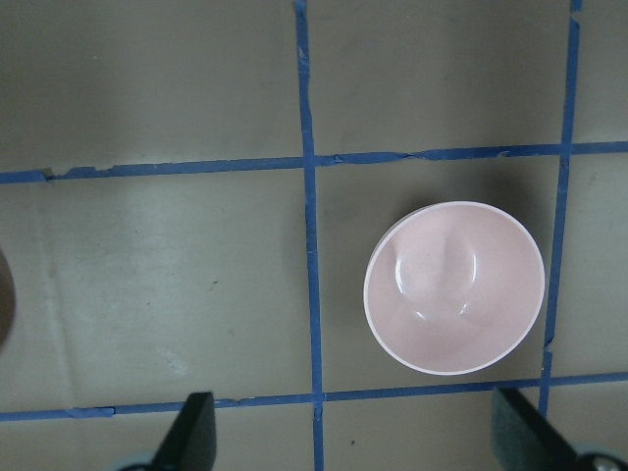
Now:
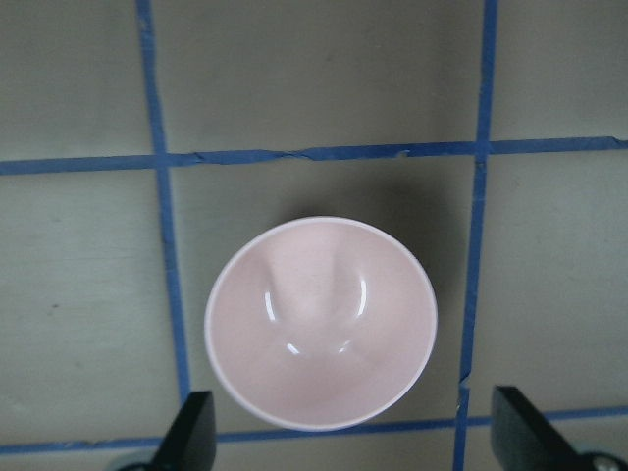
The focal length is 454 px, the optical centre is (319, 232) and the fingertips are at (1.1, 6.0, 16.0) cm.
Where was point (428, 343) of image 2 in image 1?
[536, 305]
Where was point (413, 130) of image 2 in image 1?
[511, 134]
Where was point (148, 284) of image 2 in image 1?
[292, 264]
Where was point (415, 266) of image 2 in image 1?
[529, 239]
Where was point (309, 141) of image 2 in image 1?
[428, 145]
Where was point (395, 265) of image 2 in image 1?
[505, 241]
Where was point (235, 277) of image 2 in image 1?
[383, 252]
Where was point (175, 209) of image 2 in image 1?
[317, 201]
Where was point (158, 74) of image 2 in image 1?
[310, 92]
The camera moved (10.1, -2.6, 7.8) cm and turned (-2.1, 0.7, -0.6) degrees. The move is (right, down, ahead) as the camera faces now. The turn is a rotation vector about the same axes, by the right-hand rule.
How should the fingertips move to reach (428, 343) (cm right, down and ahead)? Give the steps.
Same point in image 1: (536, 305)
Lens distortion: small
Without the rotation = (536, 305) rotated by (2.1, -0.7, 0.6) degrees = (527, 290)
Shift in x = 527 - 428 = 99 px
Pixels from centre = 527 - 319 = 208 px
Depth = (focal length * move right - pixels from centre * move ahead) / shift = (454 * 10.1 - 208 * 7.8) / 99 = (4585.4 - 1622.4) / 99 = 2963 / 99 = 29.9 cm
Right of the camera = (x - centre x) * depth / focal length = (428 - 319) * 29.9 / 454 = 7.2 cm
Down from the camera = (y - centre y) * depth / focal length = (343 - 232) * 29.9 / 454 = 7.3 cm
Offset = (right, down, depth) - fingertips = (7.2, 7.3, 29.9) - (1.1, 6.0, 16.0) = (6.1, 1.3, 13.9) cm
Would closing now pinch that exact spot? no
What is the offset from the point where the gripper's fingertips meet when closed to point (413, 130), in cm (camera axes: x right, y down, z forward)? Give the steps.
Same point in image 1: (511, 134)
Lens distortion: small
Without the rotation = (511, 134) rotated by (2.1, -0.7, 0.6) degrees = (507, 119)
Shift in x = 507 - 413 = 94 px
Pixels from centre = 507 - 319 = 188 px
Depth = (focal length * move right - pixels from centre * move ahead) / shift = (454 * 10.1 - 188 * 7.8) / 94 = (4585.4 - 1466.4) / 94 = 3119 / 94 = 33.2 cm
Right of the camera = (x - centre x) * depth / focal length = (413 - 319) * 33.2 / 454 = 6.9 cm
Down from the camera = (y - centre y) * depth / focal length = (130 - 232) * 33.2 / 454 = -7.5 cm
Offset = (right, down, depth) - fingertips = (6.9, -7.5, 33.2) - (1.1, 6.0, 16.0) = (5.8, -13.5, 17.2) cm
Would closing now pinch that exact spot? no
